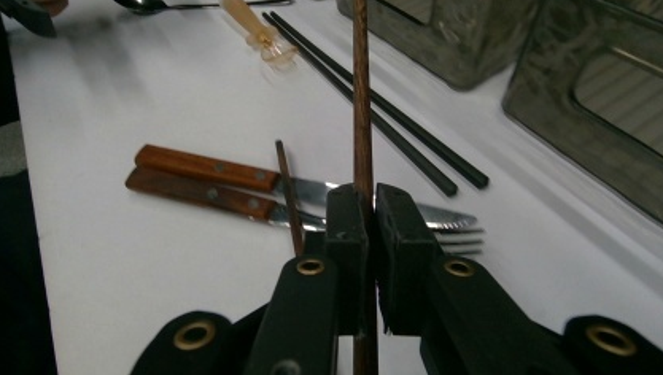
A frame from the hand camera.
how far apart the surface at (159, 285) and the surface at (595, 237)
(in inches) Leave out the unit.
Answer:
8.4
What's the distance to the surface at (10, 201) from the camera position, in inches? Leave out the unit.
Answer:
12.5
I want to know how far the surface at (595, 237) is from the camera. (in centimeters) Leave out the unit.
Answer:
16.0
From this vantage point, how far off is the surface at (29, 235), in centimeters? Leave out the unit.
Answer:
29.7
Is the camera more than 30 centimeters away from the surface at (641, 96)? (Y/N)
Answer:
N.
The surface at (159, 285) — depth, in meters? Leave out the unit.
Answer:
0.176
